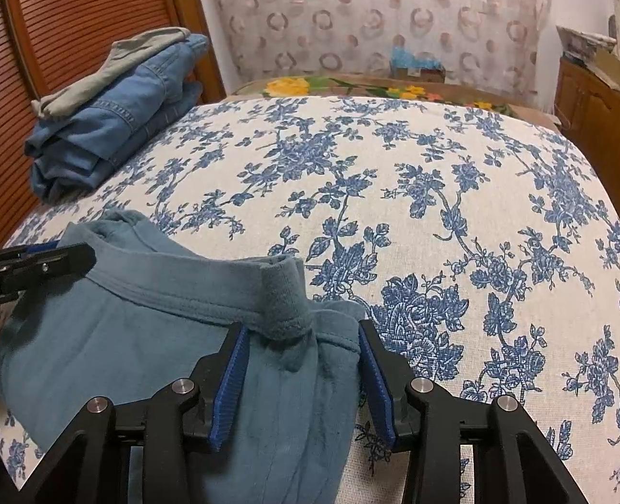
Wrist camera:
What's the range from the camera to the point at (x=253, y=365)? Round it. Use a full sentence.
Looking through the camera, the point at (x=253, y=365) is about 0.12 m away.
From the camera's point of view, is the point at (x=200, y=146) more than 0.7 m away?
no
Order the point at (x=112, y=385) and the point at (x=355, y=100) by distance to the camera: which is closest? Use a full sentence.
In this photo, of the point at (x=112, y=385) and the point at (x=355, y=100), the one closer to the camera is the point at (x=112, y=385).
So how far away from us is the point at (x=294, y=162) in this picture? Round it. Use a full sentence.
From the lens, the point at (x=294, y=162) is about 0.23 m away.
